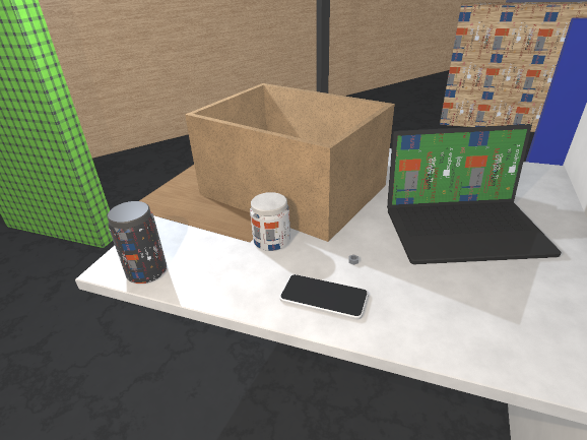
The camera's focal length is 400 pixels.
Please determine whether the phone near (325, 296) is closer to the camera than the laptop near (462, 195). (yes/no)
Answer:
yes
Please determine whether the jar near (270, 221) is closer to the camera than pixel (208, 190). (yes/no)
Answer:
yes
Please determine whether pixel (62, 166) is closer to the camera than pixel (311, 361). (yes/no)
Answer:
no
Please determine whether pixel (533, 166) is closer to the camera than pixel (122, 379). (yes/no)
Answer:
yes
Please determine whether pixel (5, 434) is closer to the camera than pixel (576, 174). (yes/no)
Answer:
no
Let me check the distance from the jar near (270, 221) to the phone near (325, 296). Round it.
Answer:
0.19m
